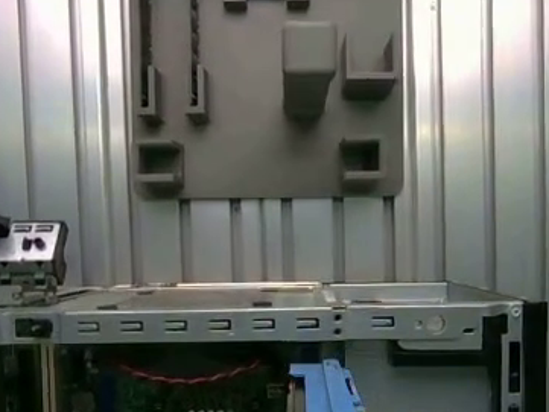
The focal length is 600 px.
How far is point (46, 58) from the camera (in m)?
0.47
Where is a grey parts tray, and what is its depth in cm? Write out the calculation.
Pixel: (268, 91)
Edges: (131, 54), (401, 51)
Apparent size = sqrt((401 - 131)^2 + (54 - 51)^2) = 270 px
True size ≈ 19.6 cm
Depth = focal length * true size / apparent size = 600 * 19.6 / 270 = 43.6 cm
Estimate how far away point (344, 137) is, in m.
0.42
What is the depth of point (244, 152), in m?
0.46
